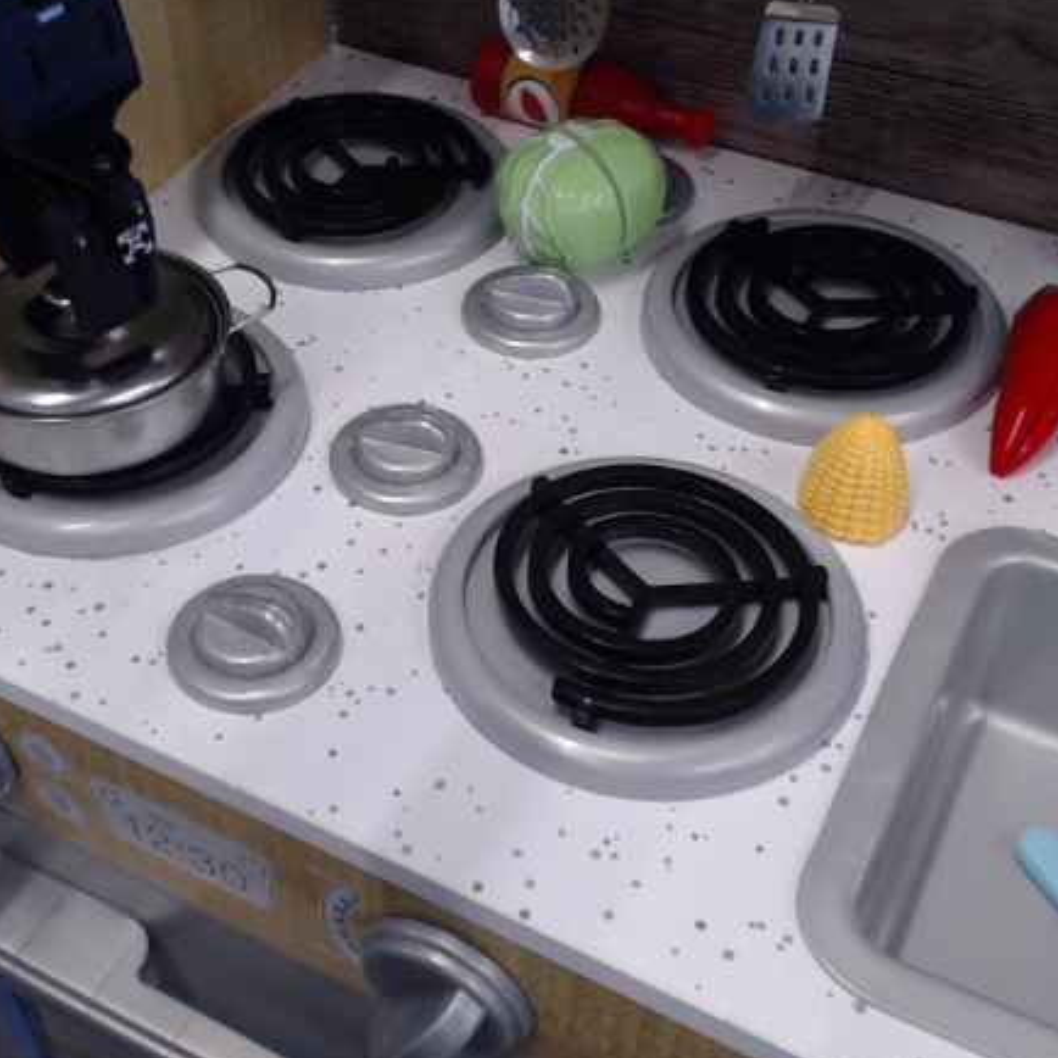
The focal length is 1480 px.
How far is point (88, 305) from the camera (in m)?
0.44
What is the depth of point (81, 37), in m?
0.42
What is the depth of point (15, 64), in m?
0.41
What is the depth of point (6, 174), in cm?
45.5
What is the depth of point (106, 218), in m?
0.42
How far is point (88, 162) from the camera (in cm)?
41.0
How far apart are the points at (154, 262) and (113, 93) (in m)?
0.05
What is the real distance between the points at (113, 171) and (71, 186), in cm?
2.3
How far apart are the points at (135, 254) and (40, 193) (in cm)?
4.3
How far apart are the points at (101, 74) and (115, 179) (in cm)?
4.4
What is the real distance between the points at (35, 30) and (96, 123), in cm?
2.9
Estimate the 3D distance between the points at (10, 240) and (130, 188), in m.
0.07
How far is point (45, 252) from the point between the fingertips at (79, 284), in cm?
2.3
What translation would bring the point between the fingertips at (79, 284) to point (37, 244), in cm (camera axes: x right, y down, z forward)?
-1.6, -1.4, 0.9
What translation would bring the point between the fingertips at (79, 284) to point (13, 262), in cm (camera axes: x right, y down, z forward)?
-2.3, -0.8, 0.6
